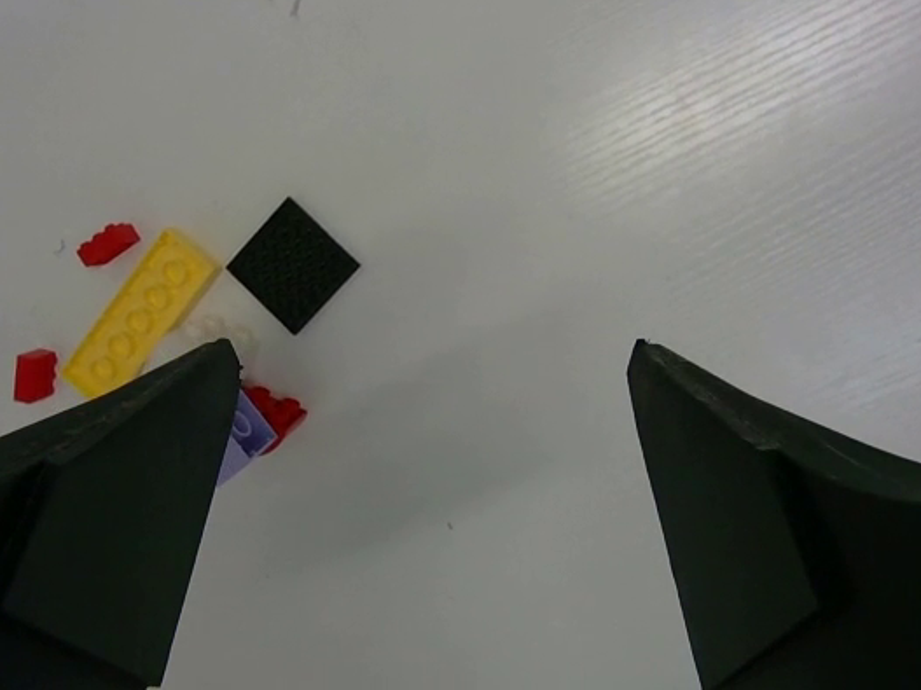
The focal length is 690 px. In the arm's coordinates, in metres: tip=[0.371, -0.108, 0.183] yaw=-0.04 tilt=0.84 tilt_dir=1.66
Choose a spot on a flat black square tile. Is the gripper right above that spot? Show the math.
Flat black square tile: at (294, 264)
Spot straight below the gripper: (494, 295)
Offset right in the picture ≈ -0.096 m
Offset up in the picture ≈ 0.014 m
Picture right, in the arm's axes = (cos(yaw), sin(yaw)) = (cos(-0.04), sin(-0.04)) = (0.999, -0.040)
Picture up, in the arm's axes = (-sin(yaw), cos(yaw)) = (0.040, 0.999)
Move = offset right · picture right + offset up · picture up = -0.096 · (0.999, -0.040) + 0.014 · (0.040, 0.999) = (-0.095, 0.018) m
Goal = tip + move = (0.371, -0.108) + (-0.095, 0.018) = (0.276, -0.090) m
Length of the move = √((-0.095)² + 0.018²) = 0.097 m
Lined up (within 0.02 m)? 0.097 ≥ 0.02, so no
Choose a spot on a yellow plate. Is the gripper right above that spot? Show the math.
Yellow plate: at (142, 311)
Spot straight below the gripper: (494, 295)
Offset right in the picture ≈ -0.172 m
Offset up in the picture ≈ -0.009 m
Picture right, in the arm's axes = (cos(yaw), sin(yaw)) = (cos(-0.04), sin(-0.04)) = (0.999, -0.040)
Picture up, in the arm's axes = (-sin(yaw), cos(yaw)) = (0.040, 0.999)
Move = offset right · picture right + offset up · picture up = -0.172 · (0.999, -0.040) + (-0.009) · (0.040, 0.999) = (-0.172, -0.002) m
Goal = tip + move = (0.371, -0.108) + (-0.172, -0.002) = (0.199, -0.110) m
Length of the move = √((-0.172)² + (-0.002)²) = 0.172 m
Lined up (within 0.02 m)? 0.172 ≥ 0.02, so no
